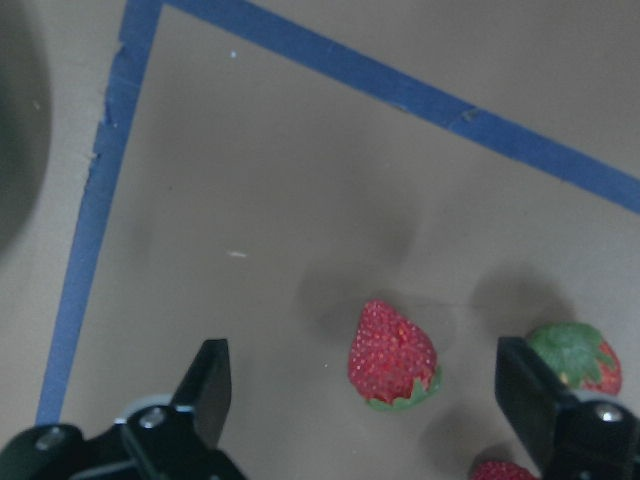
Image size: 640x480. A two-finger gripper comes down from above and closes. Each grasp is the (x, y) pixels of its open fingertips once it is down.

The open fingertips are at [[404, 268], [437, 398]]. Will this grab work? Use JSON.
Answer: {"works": true}

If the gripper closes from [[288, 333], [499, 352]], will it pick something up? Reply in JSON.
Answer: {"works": true}

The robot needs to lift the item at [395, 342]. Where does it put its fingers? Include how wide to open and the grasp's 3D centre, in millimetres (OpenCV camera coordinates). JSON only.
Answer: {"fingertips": [[316, 351], [464, 332]], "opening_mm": 54, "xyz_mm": [22, 37, 169]}

